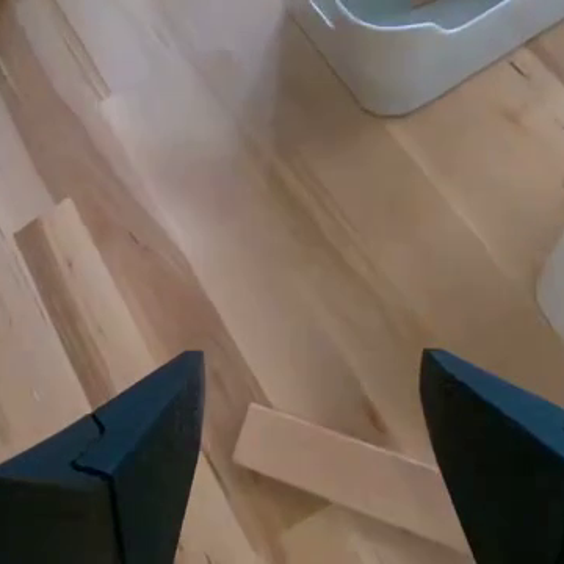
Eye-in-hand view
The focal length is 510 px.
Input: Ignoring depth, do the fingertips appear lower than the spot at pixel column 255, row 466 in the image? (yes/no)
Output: no
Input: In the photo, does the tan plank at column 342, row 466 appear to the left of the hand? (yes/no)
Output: no
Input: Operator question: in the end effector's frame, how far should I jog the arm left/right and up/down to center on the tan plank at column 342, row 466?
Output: 2.4 centimetres to the right and 11.4 centimetres down
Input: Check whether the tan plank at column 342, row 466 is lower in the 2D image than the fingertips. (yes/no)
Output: yes
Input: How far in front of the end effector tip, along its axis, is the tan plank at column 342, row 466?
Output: about 10.4 centimetres
